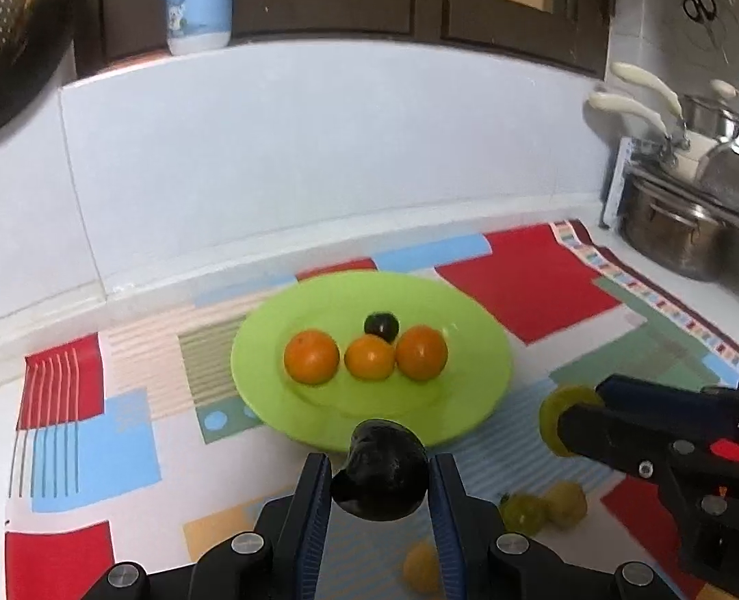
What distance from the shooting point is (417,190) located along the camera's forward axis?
466 millimetres

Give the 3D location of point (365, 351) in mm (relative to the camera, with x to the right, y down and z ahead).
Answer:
(-3, 37, 299)

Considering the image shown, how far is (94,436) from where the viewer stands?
25.7 centimetres

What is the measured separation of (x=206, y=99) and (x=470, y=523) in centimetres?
36.2

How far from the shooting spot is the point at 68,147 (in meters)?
0.270

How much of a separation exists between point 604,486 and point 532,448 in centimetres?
5.9

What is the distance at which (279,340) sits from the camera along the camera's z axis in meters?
0.338

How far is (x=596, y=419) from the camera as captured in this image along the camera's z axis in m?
0.116

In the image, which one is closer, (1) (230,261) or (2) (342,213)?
(1) (230,261)

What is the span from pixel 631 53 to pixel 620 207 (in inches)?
11.09

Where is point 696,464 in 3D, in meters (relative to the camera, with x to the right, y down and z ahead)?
(0.090, 0.041, 0.082)

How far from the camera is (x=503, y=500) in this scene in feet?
0.683

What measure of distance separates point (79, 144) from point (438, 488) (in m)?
0.366

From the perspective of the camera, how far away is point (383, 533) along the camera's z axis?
209 mm

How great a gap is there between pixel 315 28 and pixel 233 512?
44.9cm

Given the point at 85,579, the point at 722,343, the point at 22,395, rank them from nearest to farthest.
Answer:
the point at 85,579, the point at 22,395, the point at 722,343

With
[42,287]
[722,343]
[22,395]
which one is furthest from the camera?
[722,343]

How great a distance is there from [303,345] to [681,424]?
239mm

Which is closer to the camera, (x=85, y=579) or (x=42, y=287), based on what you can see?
(x=85, y=579)

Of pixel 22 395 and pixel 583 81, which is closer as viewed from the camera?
pixel 22 395

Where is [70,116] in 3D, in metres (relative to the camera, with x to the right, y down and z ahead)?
(-0.244, -0.162, 0.259)

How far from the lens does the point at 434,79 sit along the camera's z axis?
0.401m

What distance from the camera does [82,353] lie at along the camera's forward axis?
1.053ft
